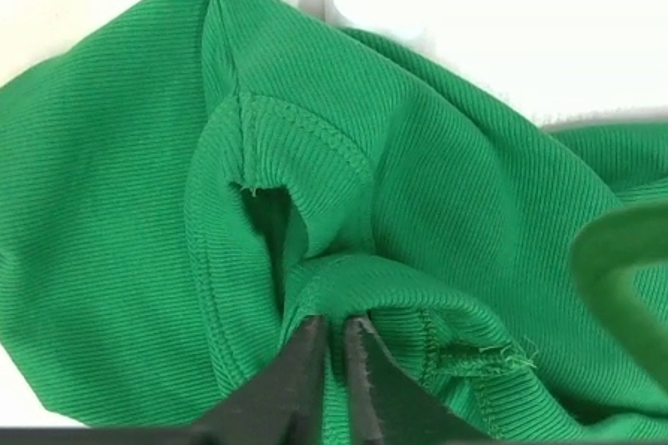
range to the green fabric at <235, 166> from gripper tips:
5 centimeters
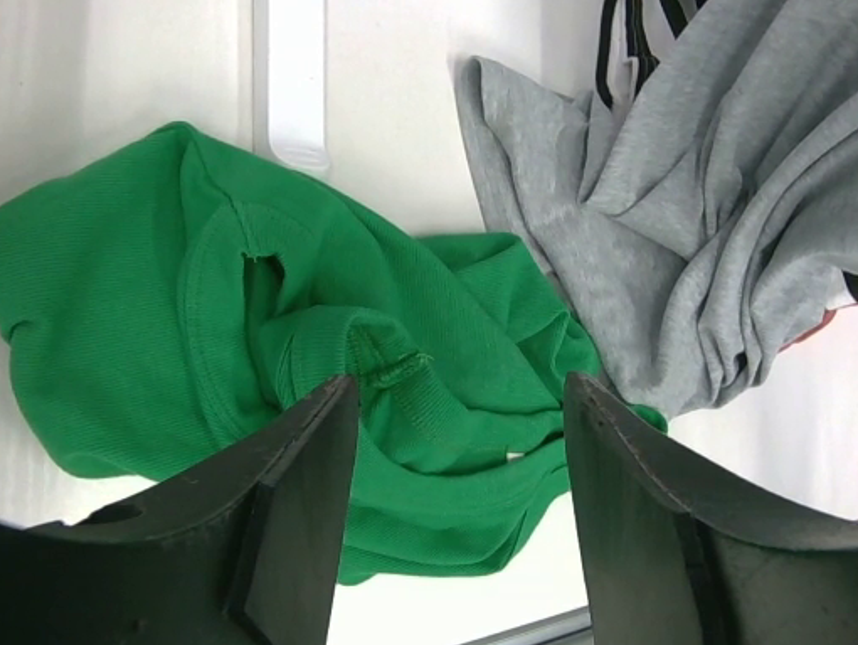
range to the green fabric at <174, 290> from gripper tips:
17 centimeters
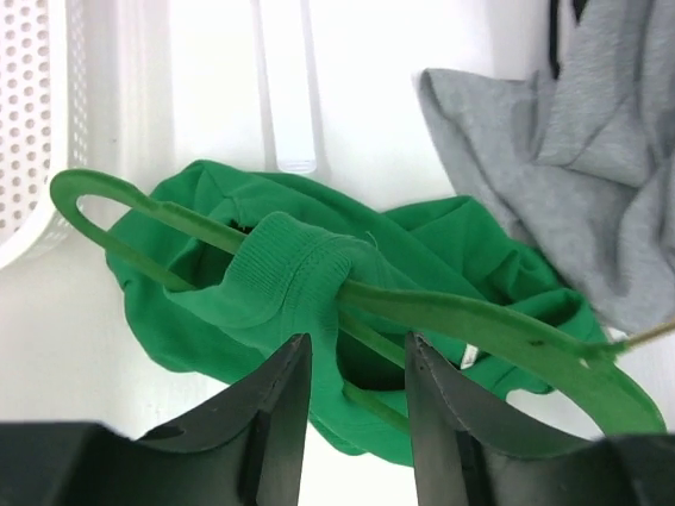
range to the green fabric at <314, 237> from gripper tips:
5 centimeters
